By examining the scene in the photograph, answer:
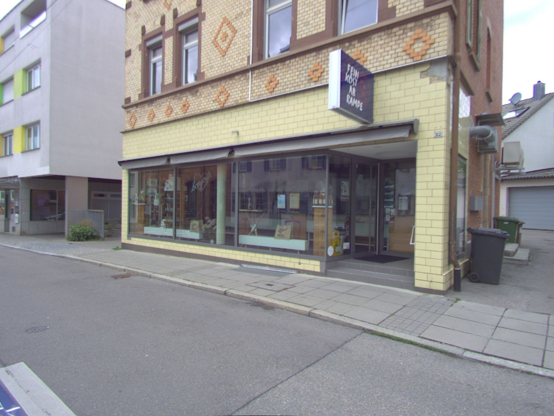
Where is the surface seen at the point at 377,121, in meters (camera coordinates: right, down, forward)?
(1.86, -1.57, 6.56)

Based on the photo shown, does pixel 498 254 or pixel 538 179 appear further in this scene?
pixel 538 179

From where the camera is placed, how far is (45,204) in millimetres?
19475

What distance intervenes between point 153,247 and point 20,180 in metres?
13.1

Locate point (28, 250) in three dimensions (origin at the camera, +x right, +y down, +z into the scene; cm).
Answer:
(-949, 156, 1271)

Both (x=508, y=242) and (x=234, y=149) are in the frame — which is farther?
(x=234, y=149)

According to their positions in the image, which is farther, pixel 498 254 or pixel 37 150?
pixel 37 150

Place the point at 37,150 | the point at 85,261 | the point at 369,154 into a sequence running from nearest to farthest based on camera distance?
1. the point at 369,154
2. the point at 85,261
3. the point at 37,150

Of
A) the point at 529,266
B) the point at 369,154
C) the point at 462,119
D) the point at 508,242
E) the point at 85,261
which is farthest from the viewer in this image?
the point at 85,261

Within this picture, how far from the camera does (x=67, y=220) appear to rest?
20545 mm

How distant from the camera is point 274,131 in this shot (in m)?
7.96

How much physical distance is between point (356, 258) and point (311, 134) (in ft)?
9.22

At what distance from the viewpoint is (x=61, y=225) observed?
20.2 meters

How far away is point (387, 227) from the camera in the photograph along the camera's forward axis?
28.8 feet

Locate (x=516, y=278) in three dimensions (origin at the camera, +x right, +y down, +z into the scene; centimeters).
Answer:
(481, 139, 724)

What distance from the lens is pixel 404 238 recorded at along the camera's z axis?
8.59 meters

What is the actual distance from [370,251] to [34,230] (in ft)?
63.1

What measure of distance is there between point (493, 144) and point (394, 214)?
290 centimetres

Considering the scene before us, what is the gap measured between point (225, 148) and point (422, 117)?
454cm

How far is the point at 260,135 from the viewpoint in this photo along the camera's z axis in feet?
26.8

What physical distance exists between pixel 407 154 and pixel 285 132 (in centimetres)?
279

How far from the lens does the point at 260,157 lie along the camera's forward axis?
26.8ft

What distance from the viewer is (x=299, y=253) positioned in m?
7.60
